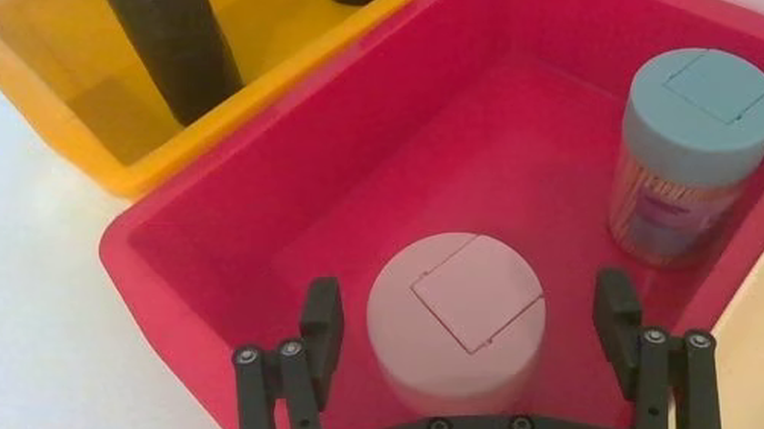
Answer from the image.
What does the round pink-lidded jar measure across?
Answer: roughly 4.9 cm
